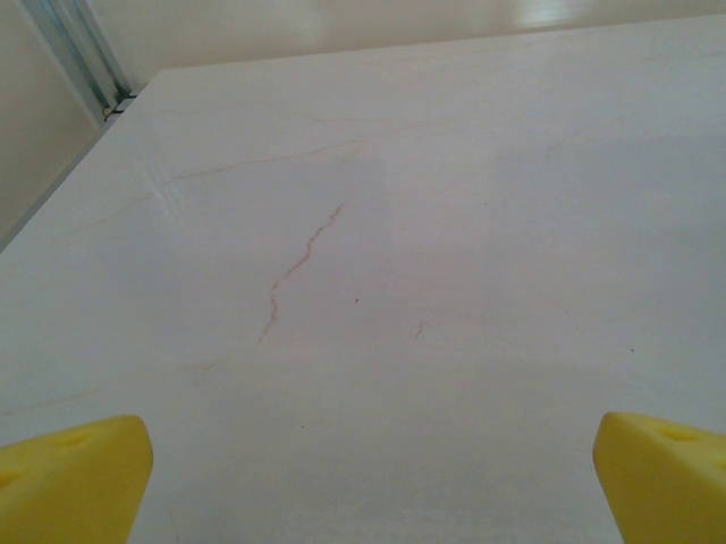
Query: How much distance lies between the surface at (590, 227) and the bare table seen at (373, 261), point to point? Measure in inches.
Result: 4 inches
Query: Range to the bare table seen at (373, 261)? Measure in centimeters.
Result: 22 centimeters
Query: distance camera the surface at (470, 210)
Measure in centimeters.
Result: 24 centimeters
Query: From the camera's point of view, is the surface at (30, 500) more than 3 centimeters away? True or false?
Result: true
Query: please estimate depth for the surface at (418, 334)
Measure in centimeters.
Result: 19 centimeters
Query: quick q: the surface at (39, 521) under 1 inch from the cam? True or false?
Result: false
